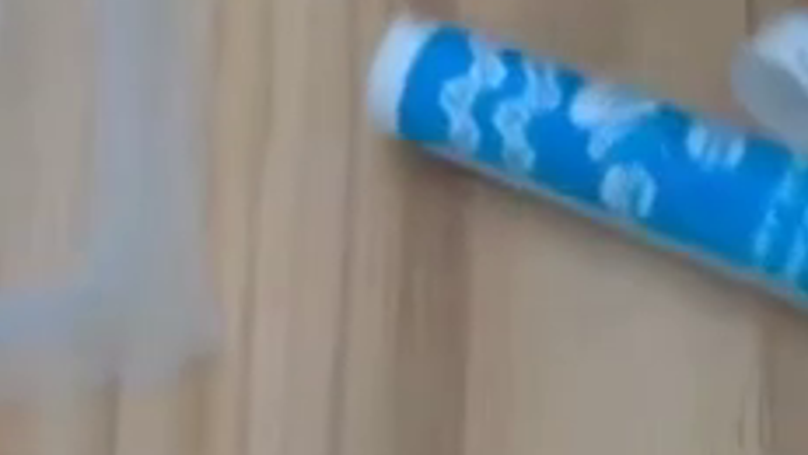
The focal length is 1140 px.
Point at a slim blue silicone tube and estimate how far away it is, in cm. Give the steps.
Pixel: (792, 222)
Edge pixels: (654, 240), (697, 122)
Apparent size = √((697 − 654)² + (240 − 122)²) = 126 px
True size ≈ 4.4 cm
Depth = focal length × true size ÷ apparent size = 1140 × 4.4 ÷ 126 = 39.8 cm
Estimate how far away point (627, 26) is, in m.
0.470
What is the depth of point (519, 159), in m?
0.425
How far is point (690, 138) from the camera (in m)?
0.402
